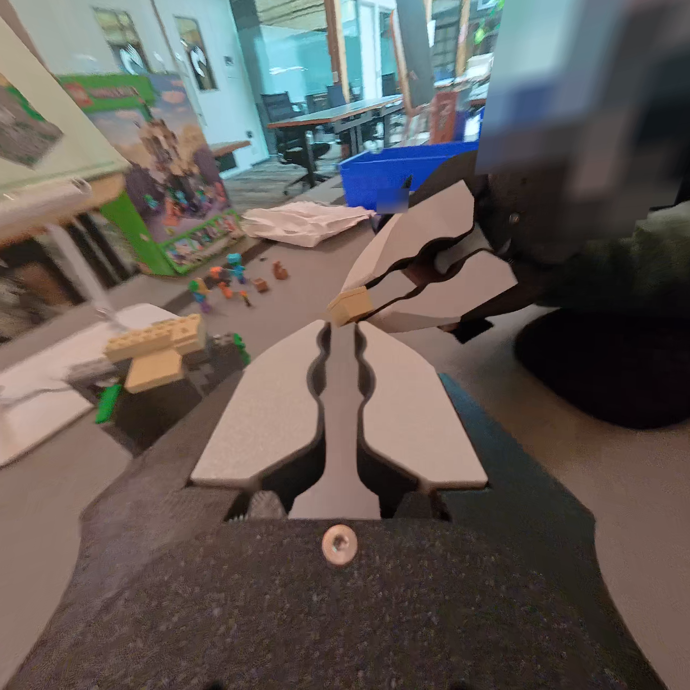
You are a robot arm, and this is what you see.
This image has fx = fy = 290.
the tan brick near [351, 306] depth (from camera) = 5.5in.
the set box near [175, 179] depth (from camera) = 19.0in.
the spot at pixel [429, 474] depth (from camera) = 2.5in.
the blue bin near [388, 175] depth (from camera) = 22.7in.
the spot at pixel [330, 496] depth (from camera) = 7.9in.
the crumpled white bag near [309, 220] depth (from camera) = 20.8in.
